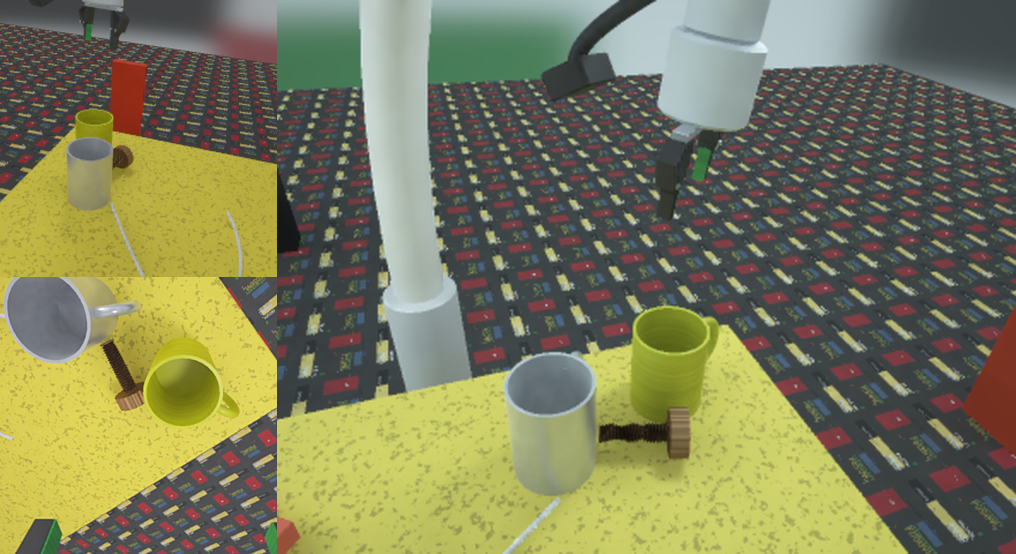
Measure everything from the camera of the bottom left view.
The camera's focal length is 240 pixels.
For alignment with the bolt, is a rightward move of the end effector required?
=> no
